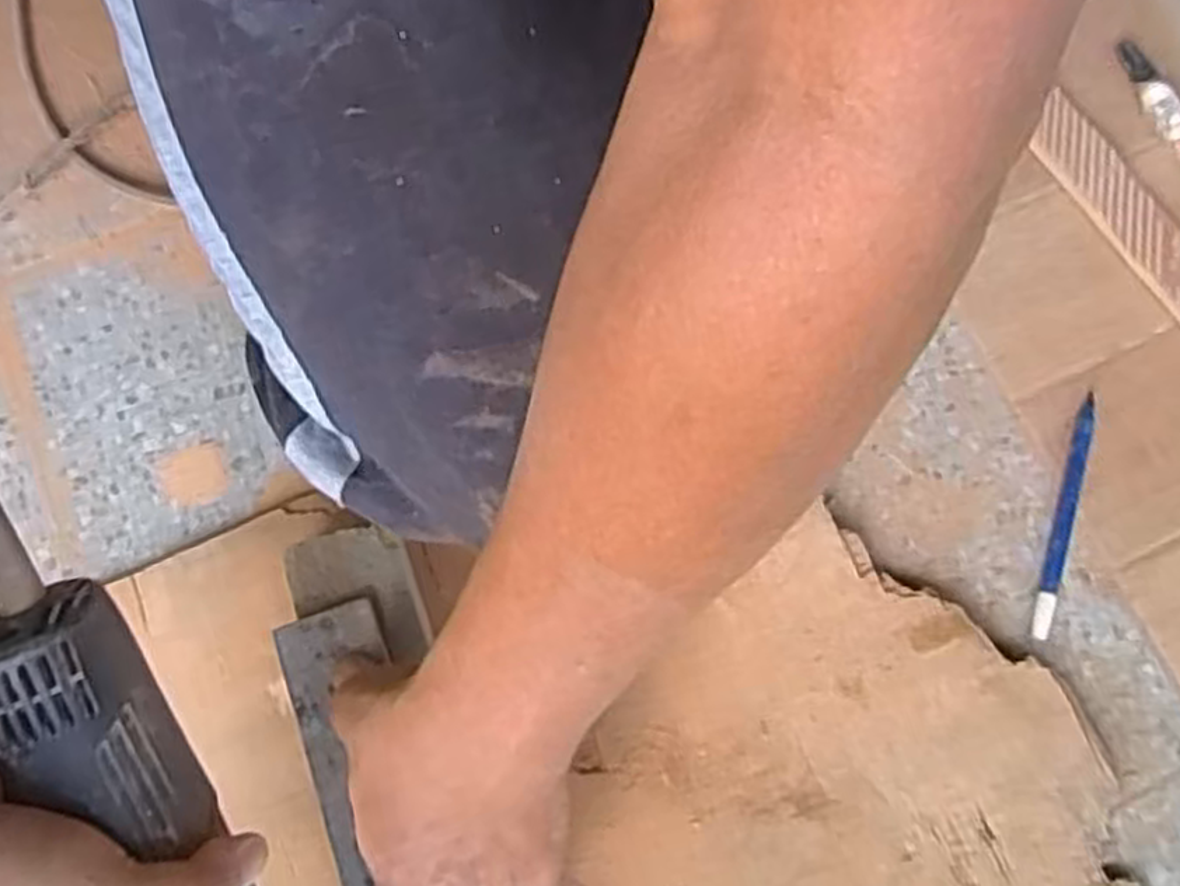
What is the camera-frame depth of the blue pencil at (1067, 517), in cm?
54.5
